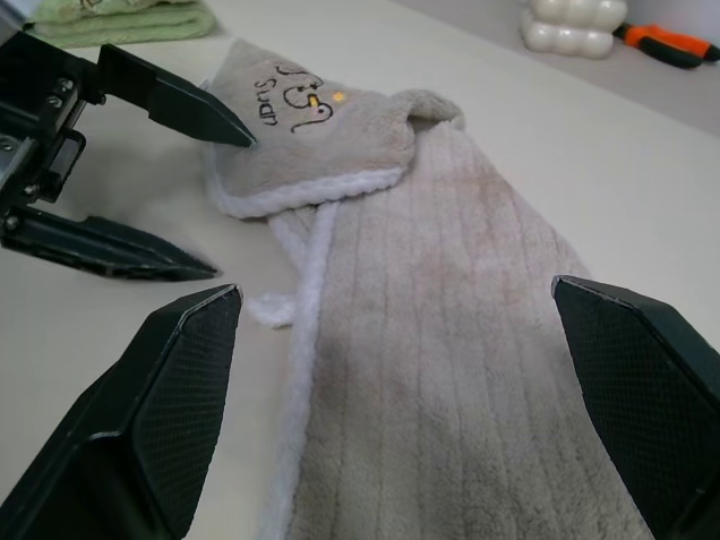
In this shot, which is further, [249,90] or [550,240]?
[249,90]

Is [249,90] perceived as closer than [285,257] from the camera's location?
No

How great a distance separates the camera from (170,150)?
0.232 metres

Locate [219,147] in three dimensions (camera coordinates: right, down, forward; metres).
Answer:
(-0.074, -0.064, 0.233)

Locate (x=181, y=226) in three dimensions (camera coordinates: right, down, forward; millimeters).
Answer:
(-78, -19, 195)

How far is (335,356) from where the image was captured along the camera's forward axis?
0.147m

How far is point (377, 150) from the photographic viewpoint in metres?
0.233

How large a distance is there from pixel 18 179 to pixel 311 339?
11.7 cm

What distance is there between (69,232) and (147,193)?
0.180 feet

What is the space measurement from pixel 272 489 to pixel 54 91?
170 millimetres

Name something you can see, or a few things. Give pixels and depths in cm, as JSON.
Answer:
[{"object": "dark logo", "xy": [299, 95], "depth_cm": 26.5}]

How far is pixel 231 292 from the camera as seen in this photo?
98 mm

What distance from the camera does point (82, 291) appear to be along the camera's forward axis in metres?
0.162

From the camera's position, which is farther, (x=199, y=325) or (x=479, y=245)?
(x=479, y=245)

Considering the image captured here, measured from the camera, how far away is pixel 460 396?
0.450 ft

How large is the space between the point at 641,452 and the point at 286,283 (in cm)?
12.7

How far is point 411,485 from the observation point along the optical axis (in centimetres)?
11.9

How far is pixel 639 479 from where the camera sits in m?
0.072
